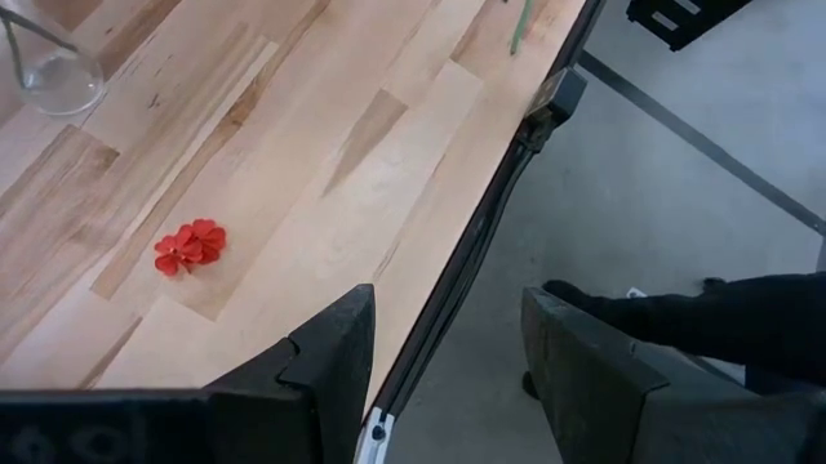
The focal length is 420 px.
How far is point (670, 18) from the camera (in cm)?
67.8
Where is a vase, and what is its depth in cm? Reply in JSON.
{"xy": [58, 75], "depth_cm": 32.3}
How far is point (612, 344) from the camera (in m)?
0.074
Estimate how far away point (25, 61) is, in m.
0.320
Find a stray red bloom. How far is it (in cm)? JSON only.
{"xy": [194, 246], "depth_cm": 31.7}
